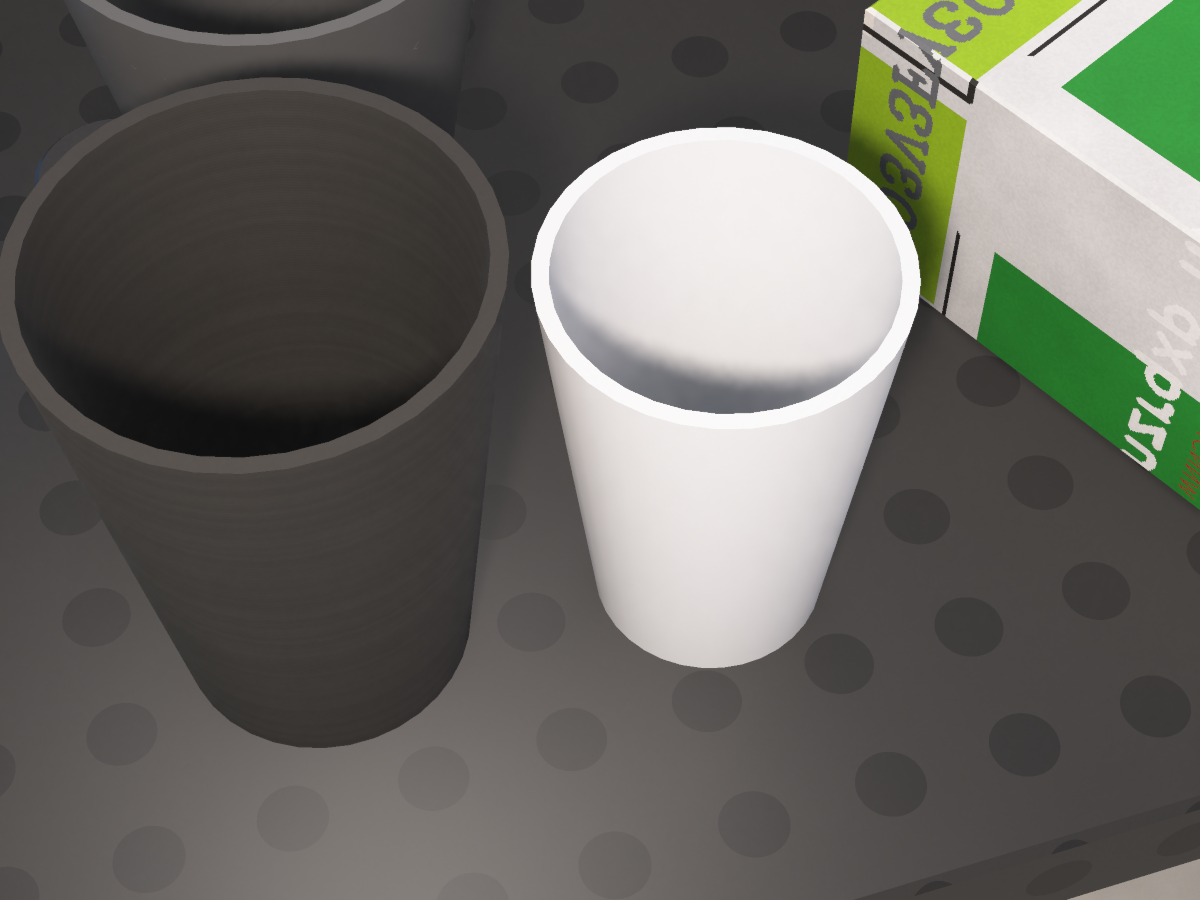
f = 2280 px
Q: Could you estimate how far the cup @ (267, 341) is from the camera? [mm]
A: 431 millimeters.
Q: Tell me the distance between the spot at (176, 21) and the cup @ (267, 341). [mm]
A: 115 millimeters.
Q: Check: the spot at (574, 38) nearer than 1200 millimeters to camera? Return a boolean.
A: True
